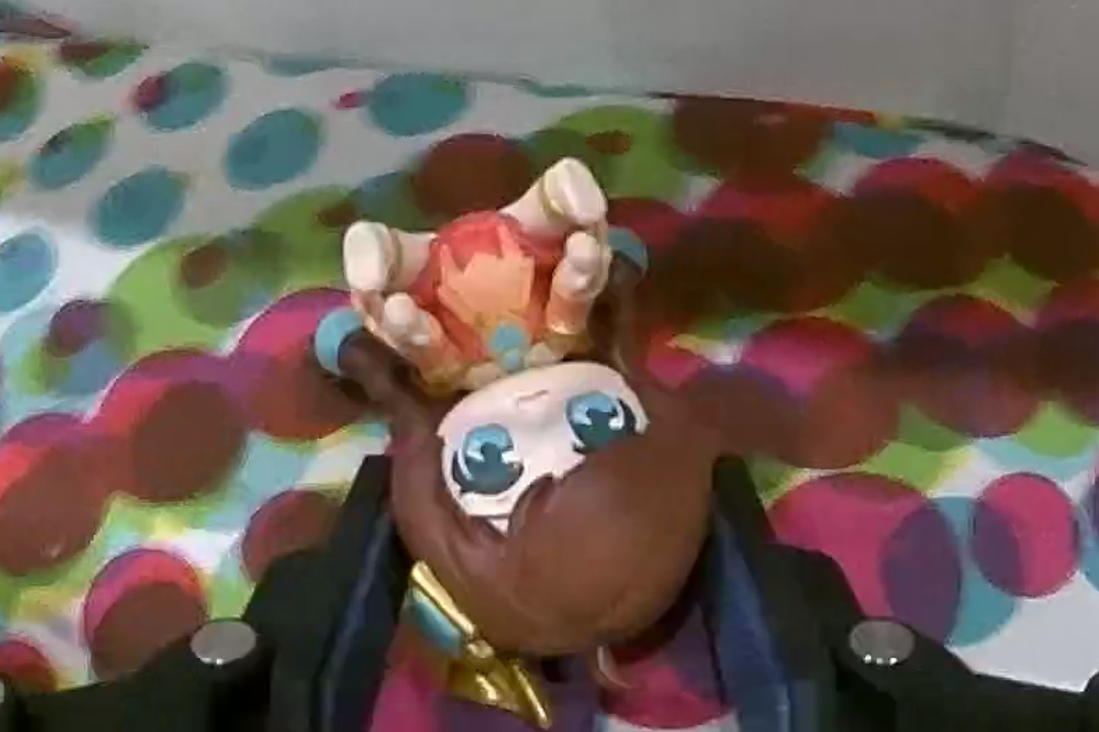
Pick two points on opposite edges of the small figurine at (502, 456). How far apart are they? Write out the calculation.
Actual size: about 3.7 cm
Edges: (391, 496), (668, 398)
Size in the image = sqrt((668 - 391)^2 + (496 - 398)^2) = 294 px
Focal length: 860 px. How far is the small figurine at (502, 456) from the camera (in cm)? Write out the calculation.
Depth = focal length * actual size / size in the image = 860 * 3.7 / 294 = 10.8 cm
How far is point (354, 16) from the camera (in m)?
0.201
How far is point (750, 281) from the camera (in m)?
0.154
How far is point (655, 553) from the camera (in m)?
0.095
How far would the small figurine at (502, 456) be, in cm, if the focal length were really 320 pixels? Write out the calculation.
Depth = focal length * actual size / size in the image = 320 * 3.7 / 294 = 4.0 cm
